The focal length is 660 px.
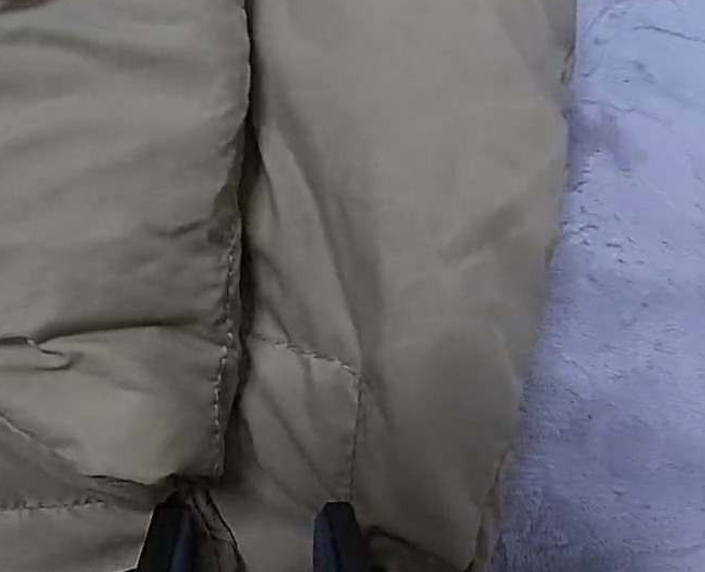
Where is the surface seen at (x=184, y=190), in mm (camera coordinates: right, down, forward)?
(-27, -16, 105)

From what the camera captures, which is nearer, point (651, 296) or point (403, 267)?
point (403, 267)

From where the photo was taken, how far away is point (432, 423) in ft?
0.326

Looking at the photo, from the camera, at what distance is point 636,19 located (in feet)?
0.510

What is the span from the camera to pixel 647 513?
13.2 centimetres

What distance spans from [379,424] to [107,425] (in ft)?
0.146

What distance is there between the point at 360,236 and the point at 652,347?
7.8 cm

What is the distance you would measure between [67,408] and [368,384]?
1.99 inches

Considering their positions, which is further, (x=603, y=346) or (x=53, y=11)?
(x=603, y=346)

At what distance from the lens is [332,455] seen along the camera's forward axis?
4.23 inches

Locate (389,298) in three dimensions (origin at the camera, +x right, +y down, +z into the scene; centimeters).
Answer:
(0.6, 0.2, 10.1)

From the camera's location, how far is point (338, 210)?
0.107 metres

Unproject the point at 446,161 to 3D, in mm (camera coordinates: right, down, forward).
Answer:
(15, -19, 102)

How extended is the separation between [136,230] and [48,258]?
0.016m

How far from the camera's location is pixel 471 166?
0.102m

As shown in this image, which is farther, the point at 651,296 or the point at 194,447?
the point at 651,296

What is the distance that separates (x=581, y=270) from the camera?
14.4cm

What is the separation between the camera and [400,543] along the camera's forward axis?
0.103 m

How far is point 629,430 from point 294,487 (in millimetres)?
76

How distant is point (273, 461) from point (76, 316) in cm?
4.2

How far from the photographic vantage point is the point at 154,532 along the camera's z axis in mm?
98
